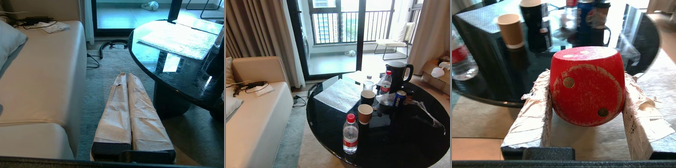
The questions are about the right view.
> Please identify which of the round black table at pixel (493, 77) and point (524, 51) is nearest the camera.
the round black table at pixel (493, 77)
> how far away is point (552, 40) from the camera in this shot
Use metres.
0.549 m
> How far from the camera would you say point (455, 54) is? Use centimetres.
36.7 cm
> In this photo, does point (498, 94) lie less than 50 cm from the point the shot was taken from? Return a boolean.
true
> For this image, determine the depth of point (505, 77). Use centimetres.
42.5 cm
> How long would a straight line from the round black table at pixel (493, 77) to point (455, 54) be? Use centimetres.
10.1 cm
